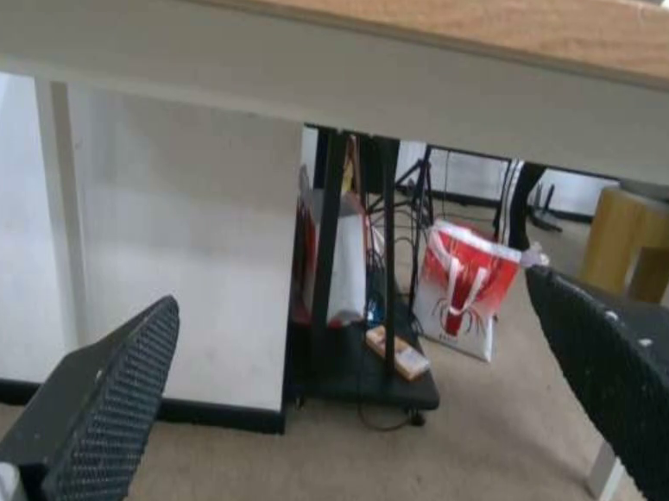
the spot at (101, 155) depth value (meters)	0.816
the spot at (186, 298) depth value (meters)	0.914
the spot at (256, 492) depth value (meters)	0.886
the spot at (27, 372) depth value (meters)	0.946
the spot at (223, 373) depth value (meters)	0.977
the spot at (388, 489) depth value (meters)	0.955
